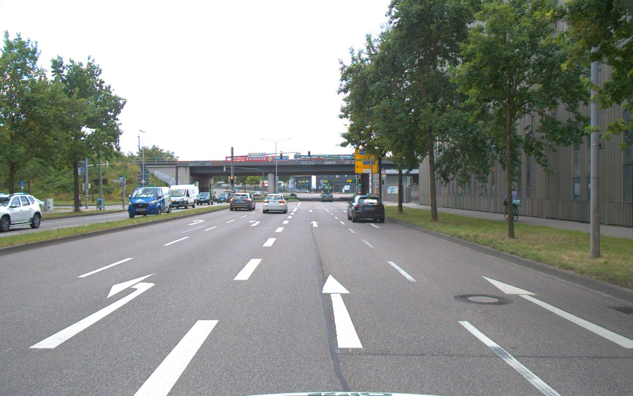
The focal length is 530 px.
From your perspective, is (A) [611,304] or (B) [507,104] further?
(B) [507,104]

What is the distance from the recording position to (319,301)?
7.59m

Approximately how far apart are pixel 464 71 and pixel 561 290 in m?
8.50

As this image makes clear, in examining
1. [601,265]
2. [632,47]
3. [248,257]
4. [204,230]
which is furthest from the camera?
[204,230]

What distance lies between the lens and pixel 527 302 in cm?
780

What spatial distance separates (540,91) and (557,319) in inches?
504

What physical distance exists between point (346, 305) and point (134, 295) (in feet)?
10.4

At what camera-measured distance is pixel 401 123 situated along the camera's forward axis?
27503 millimetres

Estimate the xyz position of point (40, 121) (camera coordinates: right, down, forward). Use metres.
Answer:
(-18.83, -4.67, 35.68)

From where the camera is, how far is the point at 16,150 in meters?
33.5

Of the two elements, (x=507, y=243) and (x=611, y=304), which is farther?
(x=507, y=243)

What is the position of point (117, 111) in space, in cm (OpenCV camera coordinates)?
(-1749, -676, 4558)

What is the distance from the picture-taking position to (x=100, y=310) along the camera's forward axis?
6.93 m

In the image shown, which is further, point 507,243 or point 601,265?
point 507,243

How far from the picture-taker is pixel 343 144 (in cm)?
4465

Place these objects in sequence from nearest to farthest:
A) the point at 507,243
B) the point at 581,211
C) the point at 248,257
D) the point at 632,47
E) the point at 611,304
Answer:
the point at 611,304, the point at 632,47, the point at 248,257, the point at 507,243, the point at 581,211

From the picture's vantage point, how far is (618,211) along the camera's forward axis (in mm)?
22504

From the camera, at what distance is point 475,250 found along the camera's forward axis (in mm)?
14998

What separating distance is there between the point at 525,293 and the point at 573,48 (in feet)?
14.1

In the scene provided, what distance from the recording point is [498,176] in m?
36.3

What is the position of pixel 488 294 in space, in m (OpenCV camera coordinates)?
(2.64, 1.50, 8.42)

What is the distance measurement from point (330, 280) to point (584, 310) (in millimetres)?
4053

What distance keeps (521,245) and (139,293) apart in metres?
10.1
